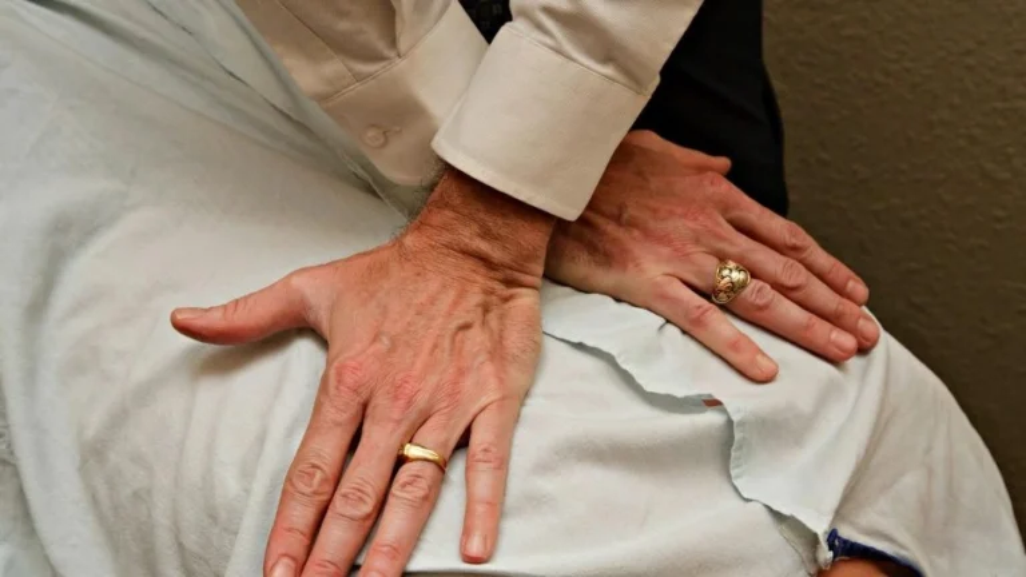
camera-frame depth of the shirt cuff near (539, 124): 72.4cm
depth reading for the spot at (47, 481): 65.4cm
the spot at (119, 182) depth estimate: 71.8cm
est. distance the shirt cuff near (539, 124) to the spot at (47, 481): 29.1cm
